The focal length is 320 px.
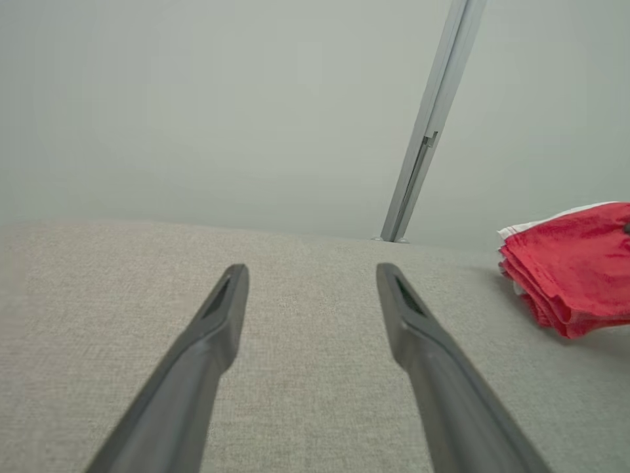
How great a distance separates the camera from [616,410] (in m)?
0.24

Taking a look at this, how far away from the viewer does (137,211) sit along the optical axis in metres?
0.69

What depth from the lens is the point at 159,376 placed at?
6.3 centimetres

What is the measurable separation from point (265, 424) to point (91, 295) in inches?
7.32

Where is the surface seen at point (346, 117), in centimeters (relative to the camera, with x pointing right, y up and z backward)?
(6.5, 23.9, -66.0)

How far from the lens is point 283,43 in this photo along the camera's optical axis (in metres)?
0.59

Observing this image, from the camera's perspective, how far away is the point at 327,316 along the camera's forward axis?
0.924ft

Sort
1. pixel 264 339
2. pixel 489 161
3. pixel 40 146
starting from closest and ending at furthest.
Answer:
pixel 264 339 → pixel 40 146 → pixel 489 161

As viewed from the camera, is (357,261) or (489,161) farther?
(489,161)

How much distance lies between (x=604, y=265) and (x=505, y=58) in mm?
524

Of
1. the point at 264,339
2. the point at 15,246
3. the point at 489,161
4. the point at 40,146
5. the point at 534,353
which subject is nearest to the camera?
the point at 264,339

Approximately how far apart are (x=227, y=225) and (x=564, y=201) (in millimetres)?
848

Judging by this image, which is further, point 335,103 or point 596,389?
point 335,103

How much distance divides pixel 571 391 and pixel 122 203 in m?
0.78

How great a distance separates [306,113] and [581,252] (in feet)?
1.66

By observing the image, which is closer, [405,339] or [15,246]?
[405,339]

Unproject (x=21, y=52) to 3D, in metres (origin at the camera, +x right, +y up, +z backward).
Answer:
(-0.497, 0.313, -0.539)

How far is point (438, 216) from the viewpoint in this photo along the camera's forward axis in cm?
80.4

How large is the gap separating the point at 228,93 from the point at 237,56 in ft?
0.21

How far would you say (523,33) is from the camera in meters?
0.63

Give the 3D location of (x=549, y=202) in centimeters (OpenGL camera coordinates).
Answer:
(60.2, 8.7, -81.4)

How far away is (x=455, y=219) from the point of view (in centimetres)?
81.2

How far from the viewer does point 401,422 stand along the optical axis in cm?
20.2
